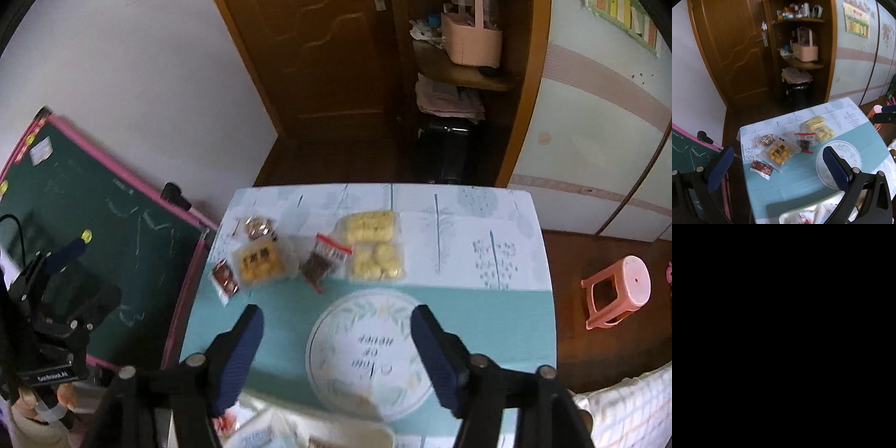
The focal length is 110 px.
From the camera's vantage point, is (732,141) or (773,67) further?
(773,67)

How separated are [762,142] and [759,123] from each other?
12.4 centimetres

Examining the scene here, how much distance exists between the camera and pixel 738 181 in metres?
0.83

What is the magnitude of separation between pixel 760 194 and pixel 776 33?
141.1 cm

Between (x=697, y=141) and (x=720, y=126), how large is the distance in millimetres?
857

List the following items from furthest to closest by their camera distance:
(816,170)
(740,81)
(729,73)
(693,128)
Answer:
(740,81) > (729,73) > (693,128) > (816,170)

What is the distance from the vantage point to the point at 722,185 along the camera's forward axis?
0.39m

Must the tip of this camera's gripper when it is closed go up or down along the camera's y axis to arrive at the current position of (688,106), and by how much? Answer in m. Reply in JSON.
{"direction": "up", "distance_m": 0.098}

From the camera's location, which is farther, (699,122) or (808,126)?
(699,122)

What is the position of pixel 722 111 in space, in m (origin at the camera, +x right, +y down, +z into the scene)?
(-0.878, -0.012, 1.349)

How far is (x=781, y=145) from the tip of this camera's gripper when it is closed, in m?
0.26

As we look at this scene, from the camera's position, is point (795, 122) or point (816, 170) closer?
point (816, 170)

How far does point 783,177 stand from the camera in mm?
326

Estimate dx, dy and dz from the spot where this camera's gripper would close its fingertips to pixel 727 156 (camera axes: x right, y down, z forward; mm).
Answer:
(-45, 2, -43)

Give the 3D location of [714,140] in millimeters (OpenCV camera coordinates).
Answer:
(-754, 304, 953)

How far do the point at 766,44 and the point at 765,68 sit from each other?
34.2 centimetres

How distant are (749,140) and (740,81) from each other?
1137mm

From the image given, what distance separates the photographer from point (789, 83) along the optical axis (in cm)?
121.3

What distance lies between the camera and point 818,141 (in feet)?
1.35

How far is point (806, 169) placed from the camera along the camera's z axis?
34.1 cm

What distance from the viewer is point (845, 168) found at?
6.6 centimetres

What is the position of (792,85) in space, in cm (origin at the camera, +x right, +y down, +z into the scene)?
(10.3, -30.6, 118.4)

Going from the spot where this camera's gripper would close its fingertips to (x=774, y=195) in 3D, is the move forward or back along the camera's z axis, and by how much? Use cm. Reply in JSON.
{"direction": "forward", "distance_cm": 15.0}

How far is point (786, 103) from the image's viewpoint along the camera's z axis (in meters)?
1.50

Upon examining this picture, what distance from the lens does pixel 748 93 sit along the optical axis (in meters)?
1.50

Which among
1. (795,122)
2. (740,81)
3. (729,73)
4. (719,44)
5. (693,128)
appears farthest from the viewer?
(740,81)

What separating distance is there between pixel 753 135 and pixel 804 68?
0.69m
